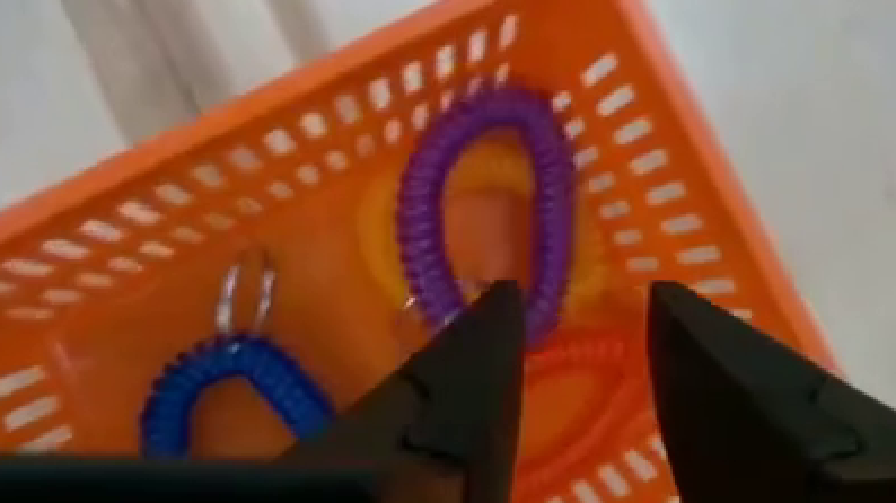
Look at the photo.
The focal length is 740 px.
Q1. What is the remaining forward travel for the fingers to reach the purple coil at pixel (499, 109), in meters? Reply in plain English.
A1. In the pointing direction, the distance still to close between the jaws and the purple coil at pixel (499, 109) is 0.063 meters.

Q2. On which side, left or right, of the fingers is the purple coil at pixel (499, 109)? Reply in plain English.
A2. The lateral correction needed for the purple coil at pixel (499, 109) is to the left.

